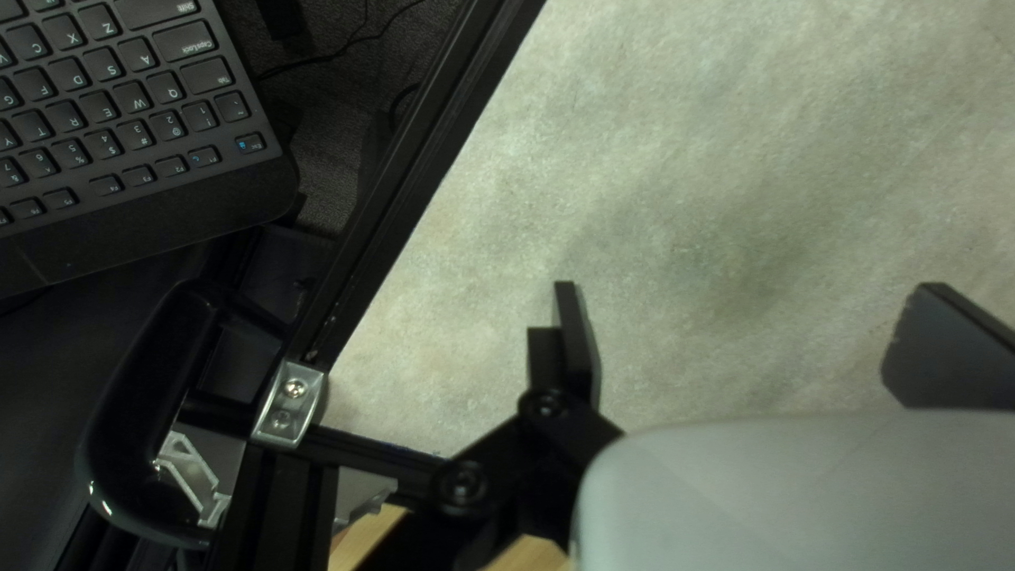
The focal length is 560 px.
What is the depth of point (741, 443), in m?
0.077
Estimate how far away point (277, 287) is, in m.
1.016
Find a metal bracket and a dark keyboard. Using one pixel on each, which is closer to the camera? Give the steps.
Metal bracket: at (294, 393), depth ≈ 23.9 cm
Dark keyboard: at (132, 111), depth ≈ 31.6 cm
Comparison: 23.9 < 31.6
Answer: metal bracket
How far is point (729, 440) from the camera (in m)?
0.078
